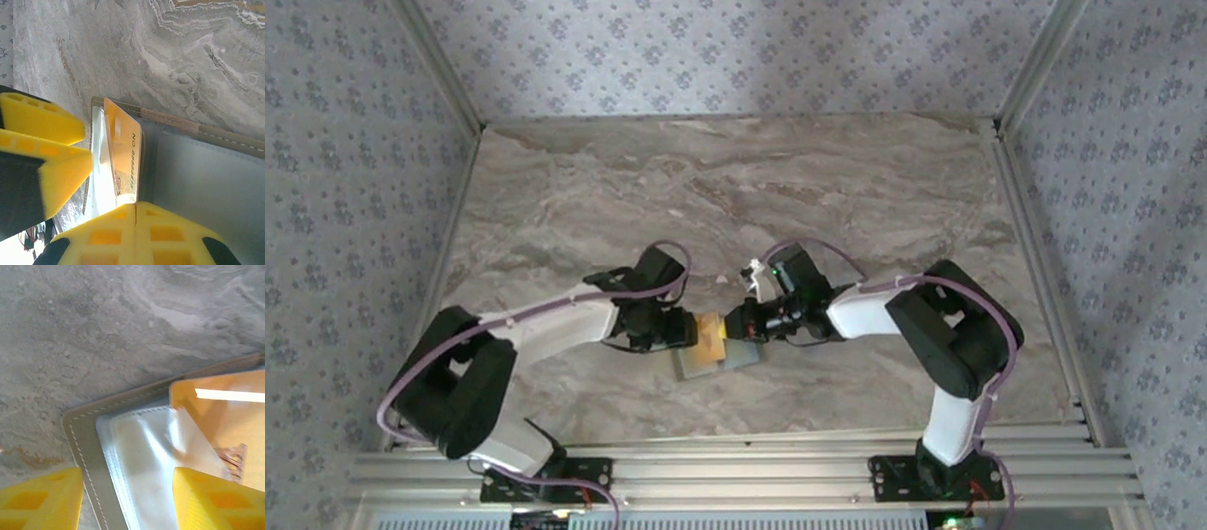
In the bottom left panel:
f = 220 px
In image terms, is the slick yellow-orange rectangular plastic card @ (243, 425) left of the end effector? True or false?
false
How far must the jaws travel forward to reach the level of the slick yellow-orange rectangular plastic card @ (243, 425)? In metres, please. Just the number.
0.010
